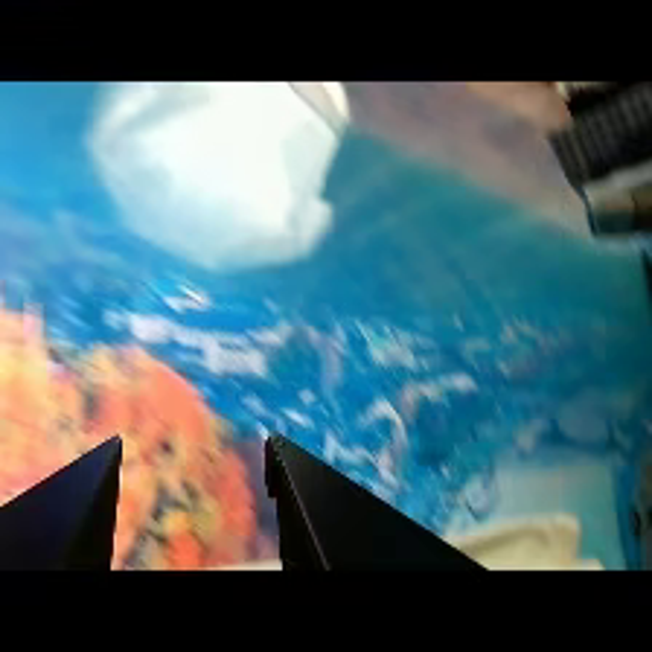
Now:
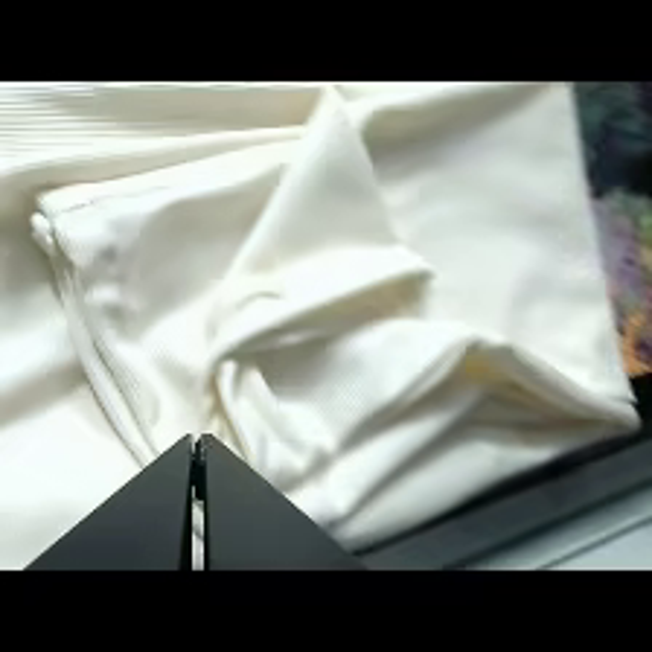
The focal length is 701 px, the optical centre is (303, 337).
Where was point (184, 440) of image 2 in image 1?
on the gripper
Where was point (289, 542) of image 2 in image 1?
on the gripper
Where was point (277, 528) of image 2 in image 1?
on the gripper
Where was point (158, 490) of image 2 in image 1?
on the gripper
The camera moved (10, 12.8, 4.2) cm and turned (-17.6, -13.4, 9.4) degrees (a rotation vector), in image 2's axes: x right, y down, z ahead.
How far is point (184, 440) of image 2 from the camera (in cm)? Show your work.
Match in image 1: it moves with the camera, so can't triangulate
Estimated depth ≈ 15.7 cm
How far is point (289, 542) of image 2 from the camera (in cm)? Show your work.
Match in image 1: it moves with the camera, so can't triangulate
Estimated depth ≈ 10.7 cm
